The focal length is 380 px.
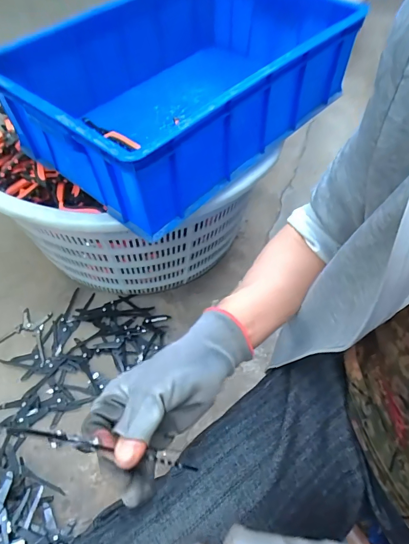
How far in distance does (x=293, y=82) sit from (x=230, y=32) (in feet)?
0.898

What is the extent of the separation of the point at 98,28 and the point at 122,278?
0.425m

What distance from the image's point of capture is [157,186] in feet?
1.563

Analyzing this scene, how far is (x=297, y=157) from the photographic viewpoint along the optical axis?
3.552ft

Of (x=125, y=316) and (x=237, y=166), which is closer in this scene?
(x=237, y=166)

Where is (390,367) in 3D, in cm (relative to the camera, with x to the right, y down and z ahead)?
(13.1, 6.8, 25.9)

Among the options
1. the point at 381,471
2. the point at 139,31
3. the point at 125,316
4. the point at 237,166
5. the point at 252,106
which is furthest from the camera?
the point at 125,316

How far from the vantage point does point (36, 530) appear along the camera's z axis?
0.564m

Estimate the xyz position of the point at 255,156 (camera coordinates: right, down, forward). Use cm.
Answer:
(8.2, -18.2, 59.9)

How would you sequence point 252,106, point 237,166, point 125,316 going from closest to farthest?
1. point 252,106
2. point 237,166
3. point 125,316

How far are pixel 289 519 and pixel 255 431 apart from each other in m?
0.075

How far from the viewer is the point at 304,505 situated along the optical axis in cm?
32.7

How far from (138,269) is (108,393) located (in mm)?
449

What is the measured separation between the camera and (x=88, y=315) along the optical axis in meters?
0.809

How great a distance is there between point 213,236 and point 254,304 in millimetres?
406

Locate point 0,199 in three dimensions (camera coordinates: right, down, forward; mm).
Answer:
(-300, -107, 567)

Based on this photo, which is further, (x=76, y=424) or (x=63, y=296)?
(x=63, y=296)

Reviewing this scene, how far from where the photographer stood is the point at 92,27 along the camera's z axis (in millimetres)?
598

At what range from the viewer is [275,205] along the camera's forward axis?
101.6 centimetres

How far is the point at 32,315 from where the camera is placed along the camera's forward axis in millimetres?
815

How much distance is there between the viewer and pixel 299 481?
329 millimetres

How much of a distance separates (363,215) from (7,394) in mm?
721

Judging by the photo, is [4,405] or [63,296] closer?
[4,405]
